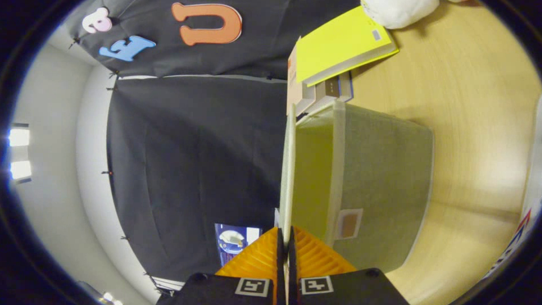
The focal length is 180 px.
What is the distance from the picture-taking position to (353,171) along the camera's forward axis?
0.488 ft

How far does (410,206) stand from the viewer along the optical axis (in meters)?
0.16

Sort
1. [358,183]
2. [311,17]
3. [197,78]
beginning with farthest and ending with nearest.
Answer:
[197,78] → [311,17] → [358,183]

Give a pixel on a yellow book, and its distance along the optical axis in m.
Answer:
(341, 46), 0.296 m

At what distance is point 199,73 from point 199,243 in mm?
1285

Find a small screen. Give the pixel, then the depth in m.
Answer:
[236,242], 0.987 m

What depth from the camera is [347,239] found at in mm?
146

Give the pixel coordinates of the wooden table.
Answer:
(473, 97)

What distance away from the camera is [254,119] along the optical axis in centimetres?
101.1

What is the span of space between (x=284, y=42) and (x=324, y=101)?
1.291 ft

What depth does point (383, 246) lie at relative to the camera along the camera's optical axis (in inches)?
6.16

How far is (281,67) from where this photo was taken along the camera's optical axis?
0.81 metres

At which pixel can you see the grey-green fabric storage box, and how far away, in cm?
(387, 183), 15.6 cm

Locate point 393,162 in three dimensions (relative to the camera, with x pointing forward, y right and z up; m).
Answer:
(0.158, 0.126, -0.012)

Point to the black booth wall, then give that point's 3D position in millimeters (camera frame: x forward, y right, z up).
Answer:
(189, 160), at (1033, -497, -55)

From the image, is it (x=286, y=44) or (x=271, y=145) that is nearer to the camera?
(x=286, y=44)

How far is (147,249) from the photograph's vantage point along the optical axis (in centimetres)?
102.0

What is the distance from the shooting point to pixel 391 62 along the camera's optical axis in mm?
257

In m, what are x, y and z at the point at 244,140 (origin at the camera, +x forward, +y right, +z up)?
(1.032, -0.152, 0.077)

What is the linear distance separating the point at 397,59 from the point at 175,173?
1206mm

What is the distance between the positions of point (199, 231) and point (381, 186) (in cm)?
124.2

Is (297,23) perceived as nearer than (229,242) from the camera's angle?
Yes
